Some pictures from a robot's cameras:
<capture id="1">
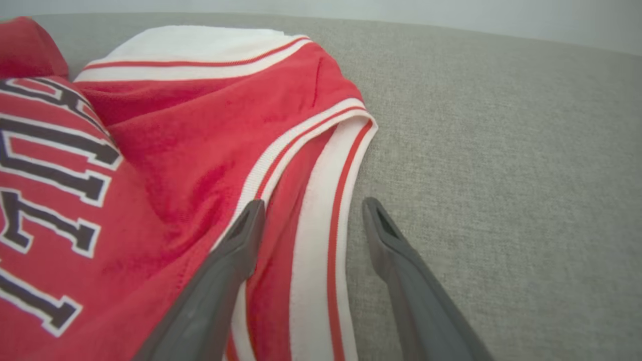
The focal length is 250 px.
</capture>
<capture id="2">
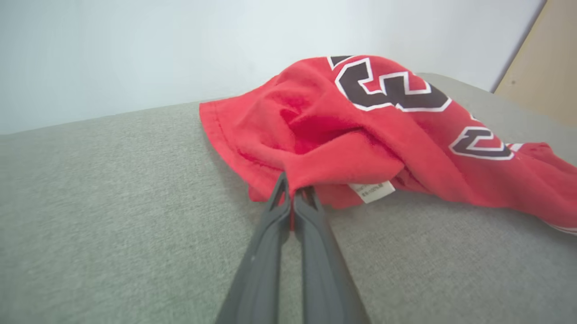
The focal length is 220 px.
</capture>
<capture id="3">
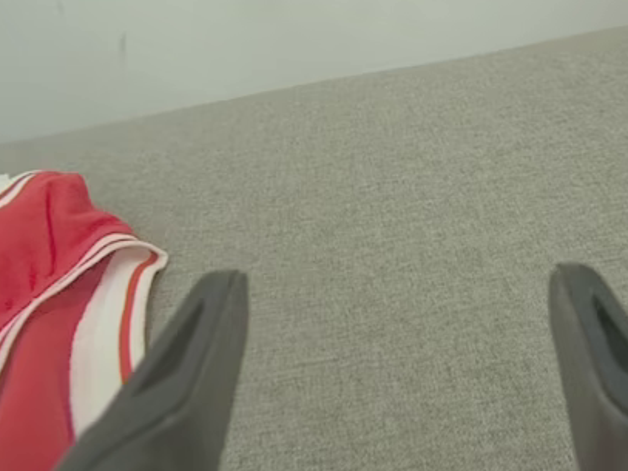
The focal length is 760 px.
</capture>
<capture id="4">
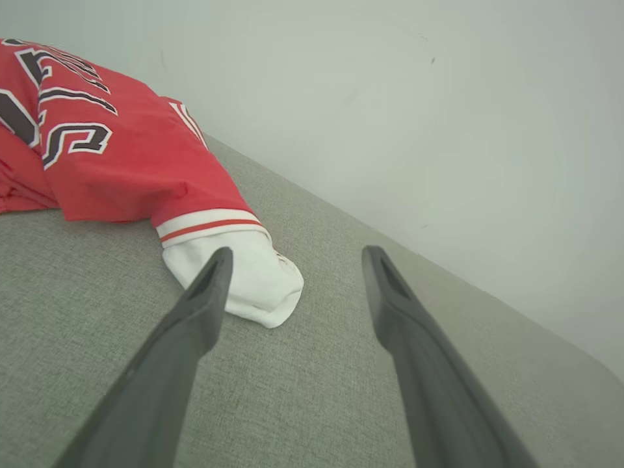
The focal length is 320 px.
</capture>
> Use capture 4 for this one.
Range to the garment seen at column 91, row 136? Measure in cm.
About 19.3 centimetres from the camera.
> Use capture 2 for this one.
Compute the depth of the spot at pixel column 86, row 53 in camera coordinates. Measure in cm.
Depth: 36.0 centimetres.
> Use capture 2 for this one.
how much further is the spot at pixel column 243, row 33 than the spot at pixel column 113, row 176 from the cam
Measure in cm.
26.6 centimetres, approximately.
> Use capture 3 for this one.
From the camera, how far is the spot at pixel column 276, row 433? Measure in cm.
20.4 centimetres or so.
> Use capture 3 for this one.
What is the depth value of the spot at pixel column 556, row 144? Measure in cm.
Close to 30.3 centimetres.
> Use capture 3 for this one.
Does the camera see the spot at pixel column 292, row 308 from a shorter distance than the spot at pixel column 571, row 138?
Yes
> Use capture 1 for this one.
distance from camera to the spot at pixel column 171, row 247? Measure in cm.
10.1 centimetres or so.
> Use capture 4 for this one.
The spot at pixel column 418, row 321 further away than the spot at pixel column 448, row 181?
No
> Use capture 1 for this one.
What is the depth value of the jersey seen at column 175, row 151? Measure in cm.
Roughly 12.8 centimetres from the viewpoint.
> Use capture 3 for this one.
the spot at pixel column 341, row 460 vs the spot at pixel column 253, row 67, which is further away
The spot at pixel column 253, row 67 is further away.
